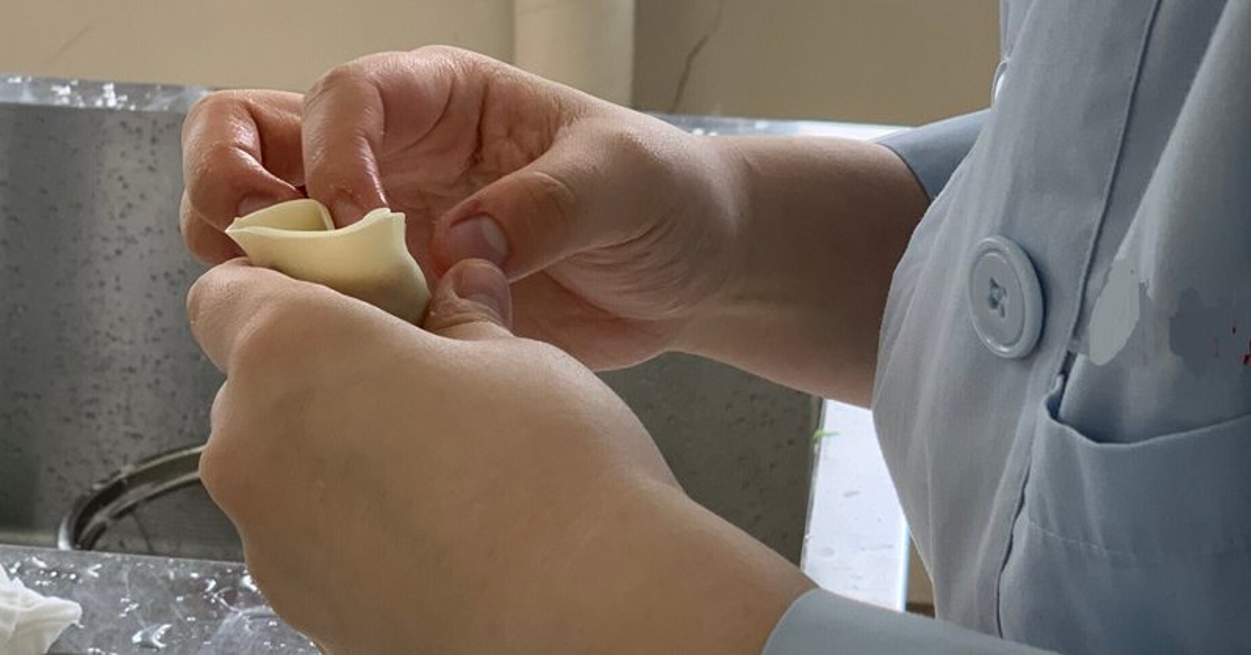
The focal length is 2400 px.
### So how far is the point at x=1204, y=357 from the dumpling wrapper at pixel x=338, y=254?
209 mm

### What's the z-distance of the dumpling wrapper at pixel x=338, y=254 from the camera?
576 mm

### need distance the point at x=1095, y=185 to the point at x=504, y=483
141 mm

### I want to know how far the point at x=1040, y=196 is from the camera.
525 mm

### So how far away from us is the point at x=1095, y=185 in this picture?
511 mm

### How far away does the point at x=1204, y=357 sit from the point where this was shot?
482 mm

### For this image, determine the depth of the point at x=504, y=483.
497 mm

